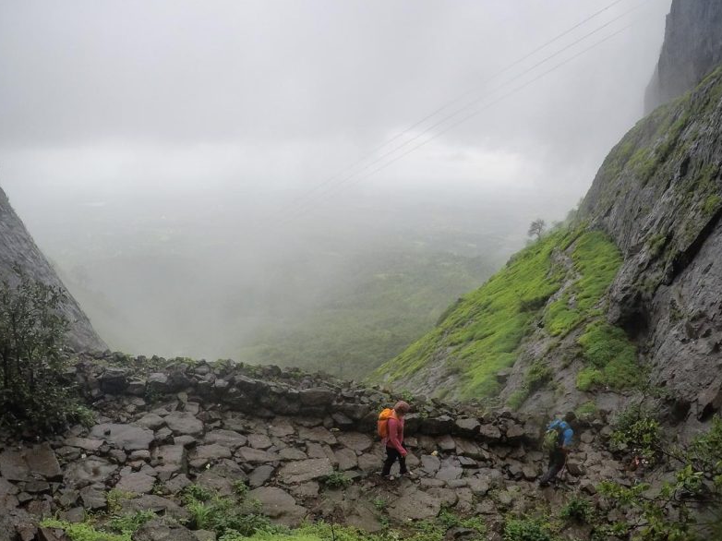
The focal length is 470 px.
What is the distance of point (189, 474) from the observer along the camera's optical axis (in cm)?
1104

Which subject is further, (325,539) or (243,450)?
(243,450)

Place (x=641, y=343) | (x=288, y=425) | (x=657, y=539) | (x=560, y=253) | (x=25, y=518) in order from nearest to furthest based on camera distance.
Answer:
(x=657, y=539), (x=25, y=518), (x=288, y=425), (x=641, y=343), (x=560, y=253)

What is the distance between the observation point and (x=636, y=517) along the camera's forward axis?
9.72 m

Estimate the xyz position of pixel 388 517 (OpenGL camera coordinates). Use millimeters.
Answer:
(600, -5404, -10396)

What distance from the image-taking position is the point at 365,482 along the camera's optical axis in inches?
461

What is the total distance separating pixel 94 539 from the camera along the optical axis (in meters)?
7.32

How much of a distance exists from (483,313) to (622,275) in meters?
15.3

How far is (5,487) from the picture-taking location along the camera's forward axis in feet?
29.5

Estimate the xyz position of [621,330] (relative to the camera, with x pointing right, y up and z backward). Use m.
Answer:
(9.63, -2.18, -17.45)

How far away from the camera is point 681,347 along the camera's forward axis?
44.2 ft

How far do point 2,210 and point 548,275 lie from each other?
38700 millimetres

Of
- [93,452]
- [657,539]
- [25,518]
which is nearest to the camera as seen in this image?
[657,539]

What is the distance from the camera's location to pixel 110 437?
38.7ft

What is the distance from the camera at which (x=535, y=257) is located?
3991cm

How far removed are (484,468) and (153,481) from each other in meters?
8.20

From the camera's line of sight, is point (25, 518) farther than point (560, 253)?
No

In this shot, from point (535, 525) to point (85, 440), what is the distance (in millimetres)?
10329

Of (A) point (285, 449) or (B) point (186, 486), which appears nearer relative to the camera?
(B) point (186, 486)

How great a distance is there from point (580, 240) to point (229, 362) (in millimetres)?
24060

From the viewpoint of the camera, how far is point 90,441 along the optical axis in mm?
11337

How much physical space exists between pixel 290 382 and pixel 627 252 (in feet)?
55.2

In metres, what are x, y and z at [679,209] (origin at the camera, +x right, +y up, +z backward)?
(12.01, 2.33, -17.80)
